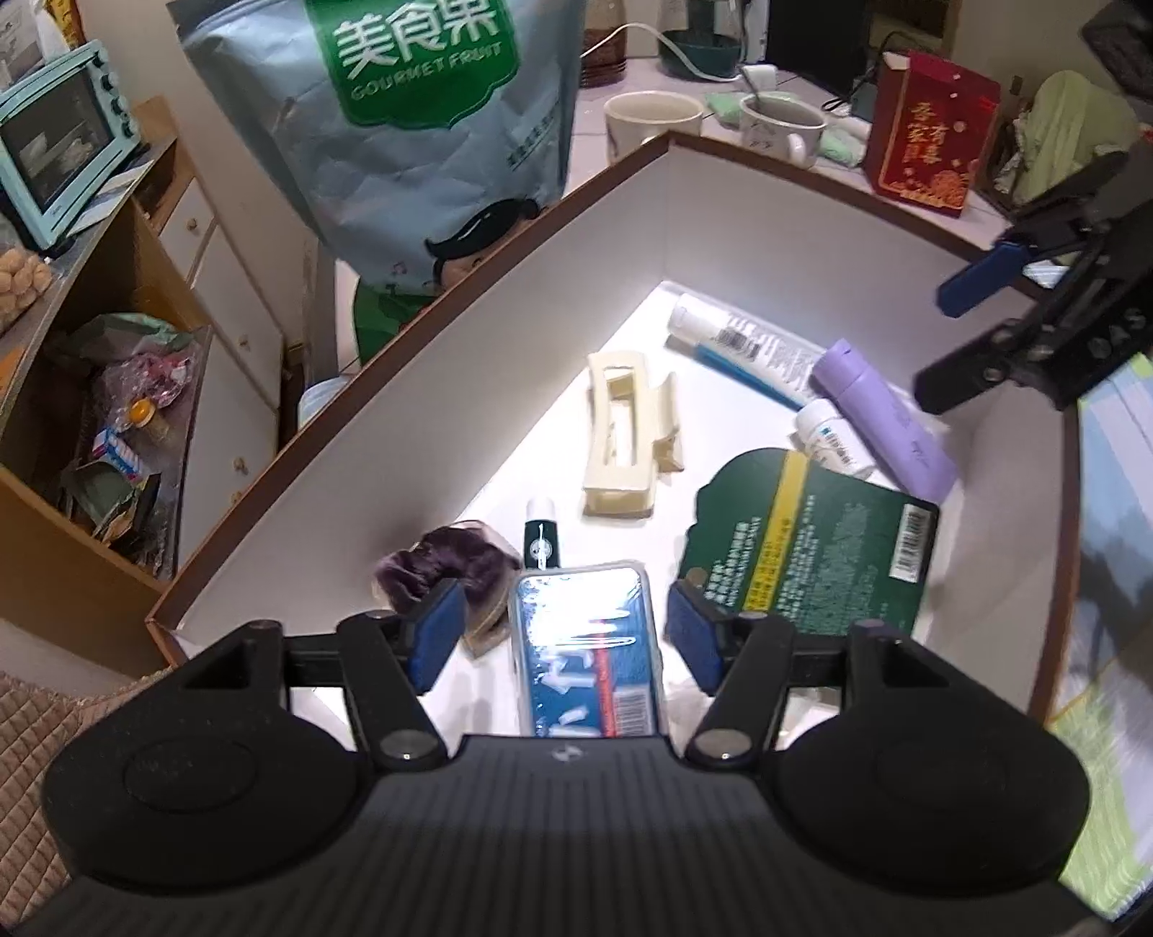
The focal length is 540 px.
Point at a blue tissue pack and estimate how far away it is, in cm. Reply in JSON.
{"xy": [586, 652], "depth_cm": 19.5}
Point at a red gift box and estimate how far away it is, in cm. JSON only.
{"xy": [935, 118], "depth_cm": 33.7}
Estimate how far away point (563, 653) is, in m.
0.20
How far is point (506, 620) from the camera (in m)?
0.23
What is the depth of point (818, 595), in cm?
20.0
